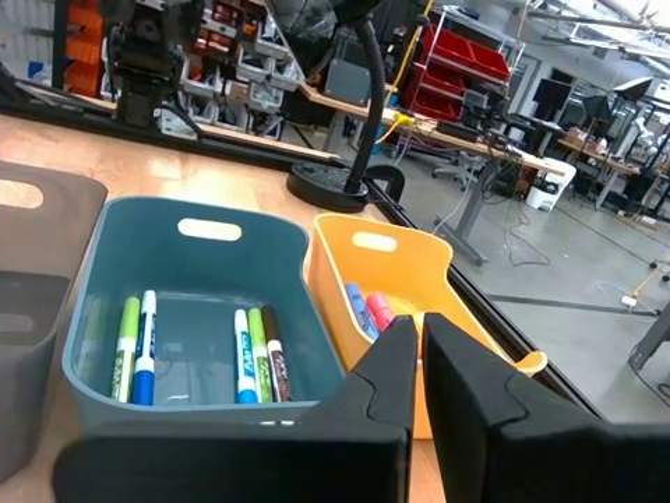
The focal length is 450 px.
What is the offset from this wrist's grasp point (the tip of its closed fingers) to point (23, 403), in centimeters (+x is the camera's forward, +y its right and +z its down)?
(9.1, -15.1, 4.5)

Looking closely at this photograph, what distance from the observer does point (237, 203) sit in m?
0.591

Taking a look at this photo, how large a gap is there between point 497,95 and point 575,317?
1.865 m

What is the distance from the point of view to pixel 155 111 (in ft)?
2.270

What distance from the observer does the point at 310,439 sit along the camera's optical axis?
34 millimetres

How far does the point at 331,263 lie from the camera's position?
33.7 centimetres

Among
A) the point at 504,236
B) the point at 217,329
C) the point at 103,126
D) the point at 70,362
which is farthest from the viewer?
the point at 504,236

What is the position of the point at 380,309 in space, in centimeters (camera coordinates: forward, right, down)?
(38.9, 4.0, 5.0)

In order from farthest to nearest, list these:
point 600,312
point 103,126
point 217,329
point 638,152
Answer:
point 638,152, point 600,312, point 103,126, point 217,329

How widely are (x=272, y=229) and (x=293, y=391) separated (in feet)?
0.427

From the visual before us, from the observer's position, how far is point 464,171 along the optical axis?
4.741 m

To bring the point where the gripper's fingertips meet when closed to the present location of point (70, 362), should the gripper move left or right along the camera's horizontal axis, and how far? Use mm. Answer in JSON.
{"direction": "left", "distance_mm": 126}

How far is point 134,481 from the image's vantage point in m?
0.035

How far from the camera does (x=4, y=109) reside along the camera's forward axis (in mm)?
629

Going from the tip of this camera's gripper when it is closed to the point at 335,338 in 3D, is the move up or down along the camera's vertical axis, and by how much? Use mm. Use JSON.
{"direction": "down", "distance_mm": 40}

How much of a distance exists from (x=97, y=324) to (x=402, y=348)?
263 mm

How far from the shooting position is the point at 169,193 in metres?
0.557

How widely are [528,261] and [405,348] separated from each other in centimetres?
364.4

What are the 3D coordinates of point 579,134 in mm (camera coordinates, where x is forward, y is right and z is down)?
(4709, 2674, -1274)

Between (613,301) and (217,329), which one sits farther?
(613,301)

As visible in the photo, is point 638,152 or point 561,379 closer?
point 561,379

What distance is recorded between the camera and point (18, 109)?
0.634 meters

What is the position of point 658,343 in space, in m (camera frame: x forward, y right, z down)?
(2.341, 1.790, 0.506)

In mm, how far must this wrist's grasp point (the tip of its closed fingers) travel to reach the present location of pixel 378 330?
264

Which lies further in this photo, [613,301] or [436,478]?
[613,301]

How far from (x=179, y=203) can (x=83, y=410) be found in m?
0.188

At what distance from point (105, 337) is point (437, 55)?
360.6cm
